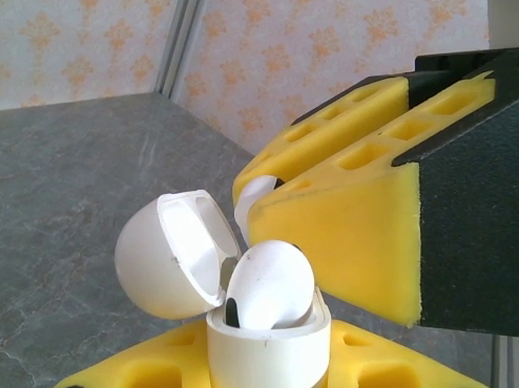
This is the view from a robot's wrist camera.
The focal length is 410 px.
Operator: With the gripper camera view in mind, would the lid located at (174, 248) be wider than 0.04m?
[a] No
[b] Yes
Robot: a
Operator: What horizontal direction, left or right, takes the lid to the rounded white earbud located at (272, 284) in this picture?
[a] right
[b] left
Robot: a
